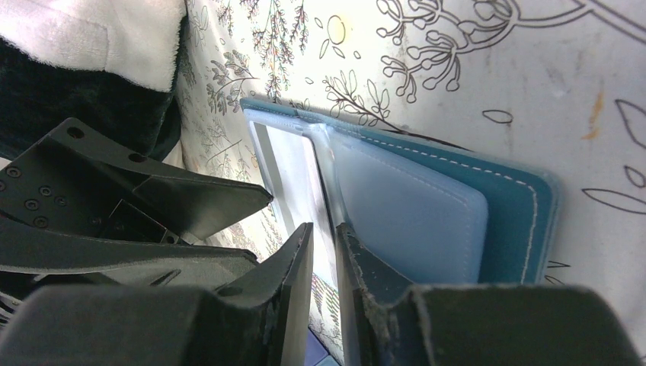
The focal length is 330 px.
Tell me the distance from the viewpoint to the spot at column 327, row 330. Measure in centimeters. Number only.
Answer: 24.3
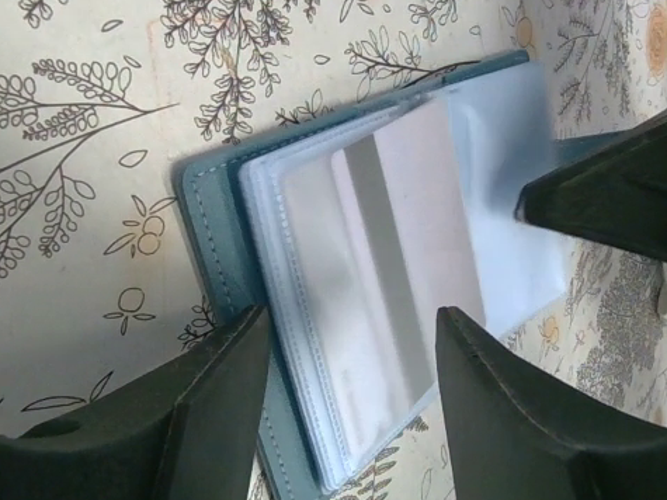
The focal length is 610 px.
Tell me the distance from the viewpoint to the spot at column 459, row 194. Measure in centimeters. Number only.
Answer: 20.0
